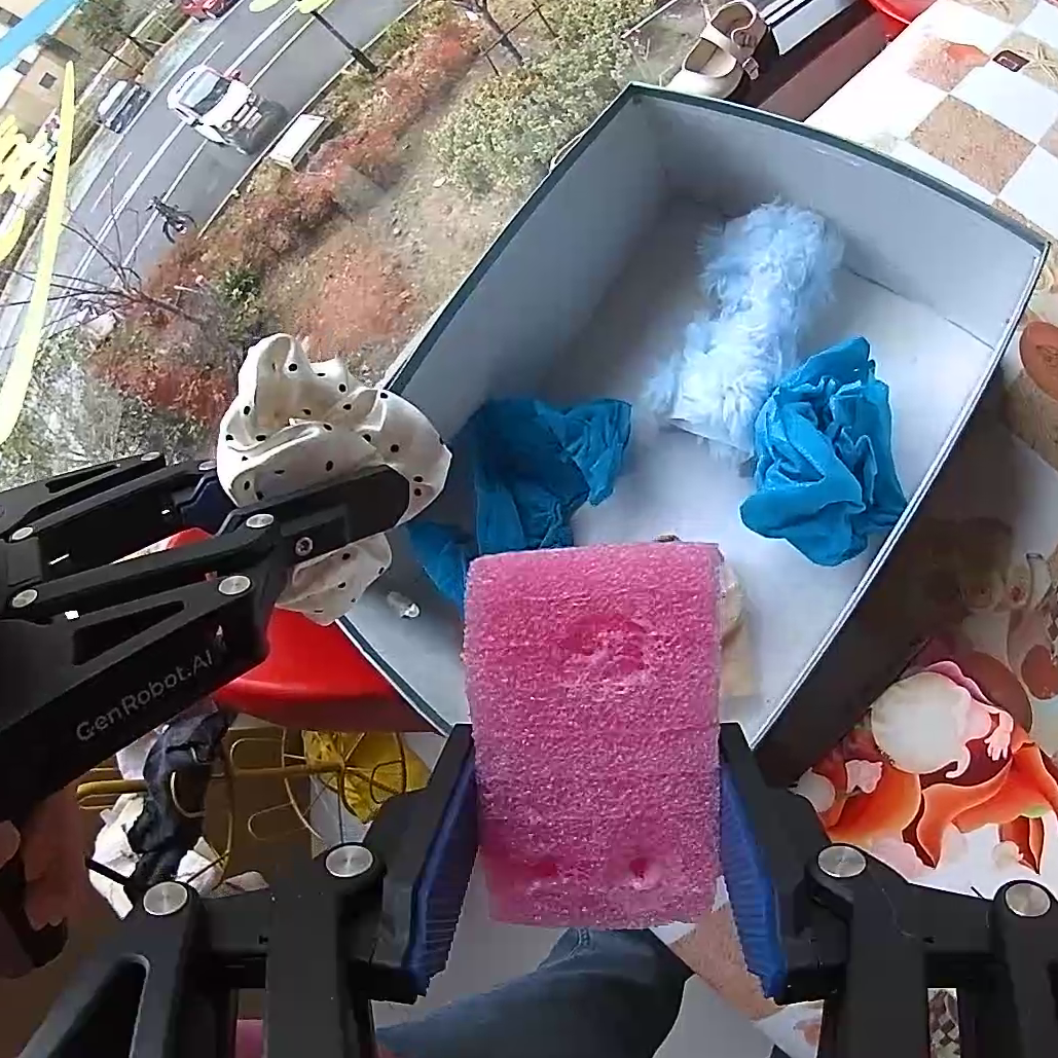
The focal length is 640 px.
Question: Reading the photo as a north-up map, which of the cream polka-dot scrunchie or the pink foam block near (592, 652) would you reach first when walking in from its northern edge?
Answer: the cream polka-dot scrunchie

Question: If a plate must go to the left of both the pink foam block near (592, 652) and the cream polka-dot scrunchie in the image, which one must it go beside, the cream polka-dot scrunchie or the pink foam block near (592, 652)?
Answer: the cream polka-dot scrunchie

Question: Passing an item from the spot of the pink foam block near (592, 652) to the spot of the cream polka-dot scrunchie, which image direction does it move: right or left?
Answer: left

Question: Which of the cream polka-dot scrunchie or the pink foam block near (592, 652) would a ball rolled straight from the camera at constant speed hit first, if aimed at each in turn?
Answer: the pink foam block

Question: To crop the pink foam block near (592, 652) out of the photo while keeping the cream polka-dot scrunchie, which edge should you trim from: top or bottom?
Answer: bottom

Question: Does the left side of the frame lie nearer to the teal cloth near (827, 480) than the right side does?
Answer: no

